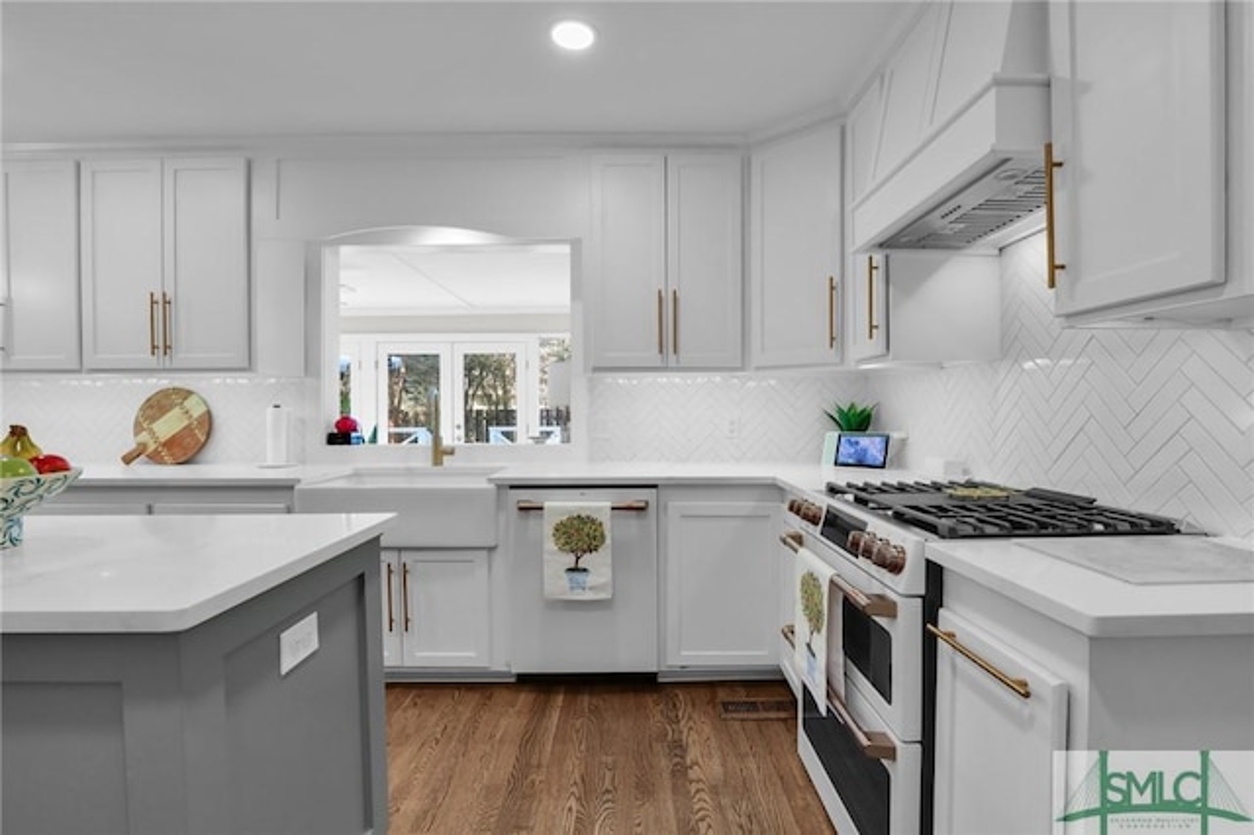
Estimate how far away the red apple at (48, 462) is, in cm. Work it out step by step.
Edge pixels: (33, 465), (68, 461)
Physical size ≈ 6.4 cm
Apparent size = √((68 - 33)² + (465 - 461)²) = 35 px
Focal length ≈ 670 px
Distance from the camera = focal length × physical size / apparent size = 670 × 6.4 / 35 = 122.5 cm
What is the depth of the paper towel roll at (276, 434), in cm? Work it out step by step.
Edge pixels: (277, 403), (276, 466)
Physical size ≈ 30.0 cm
Apparent size = √((277 - 276)² + (466 - 403)²) = 63 px
Distance from the camera = focal length × physical size / apparent size = 670 × 30.0 / 63 = 319.0 cm
